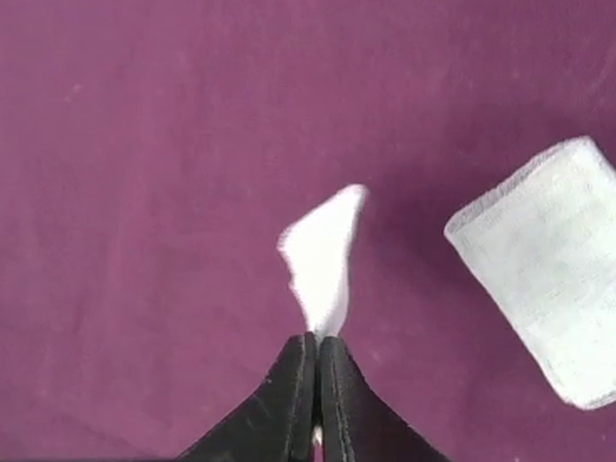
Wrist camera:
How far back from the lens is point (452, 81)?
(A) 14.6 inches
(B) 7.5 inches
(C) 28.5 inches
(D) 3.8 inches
B
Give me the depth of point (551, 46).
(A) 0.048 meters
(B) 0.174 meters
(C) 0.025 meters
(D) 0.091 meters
B
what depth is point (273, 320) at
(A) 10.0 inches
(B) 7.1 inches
A
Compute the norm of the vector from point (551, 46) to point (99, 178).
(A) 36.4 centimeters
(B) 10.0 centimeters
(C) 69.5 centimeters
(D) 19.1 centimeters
D
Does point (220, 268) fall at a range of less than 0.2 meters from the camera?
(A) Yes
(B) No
B
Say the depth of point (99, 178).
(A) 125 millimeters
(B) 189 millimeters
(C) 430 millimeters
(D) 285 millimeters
D
